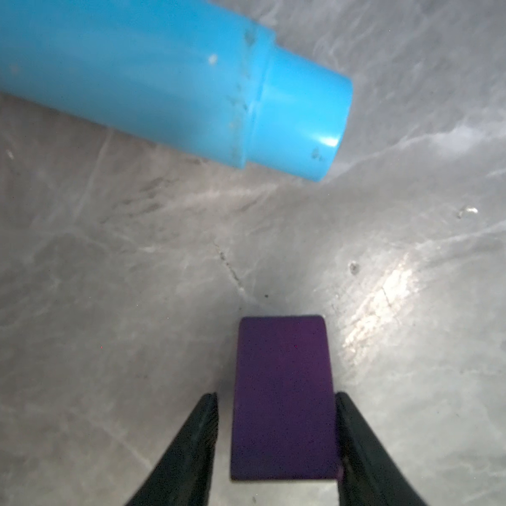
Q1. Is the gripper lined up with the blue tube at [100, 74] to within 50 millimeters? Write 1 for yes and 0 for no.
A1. 0

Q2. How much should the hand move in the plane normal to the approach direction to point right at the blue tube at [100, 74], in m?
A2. 0.035 meters left and 0.091 meters up

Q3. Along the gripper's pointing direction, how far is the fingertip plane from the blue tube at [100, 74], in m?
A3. approx. 0.007 meters

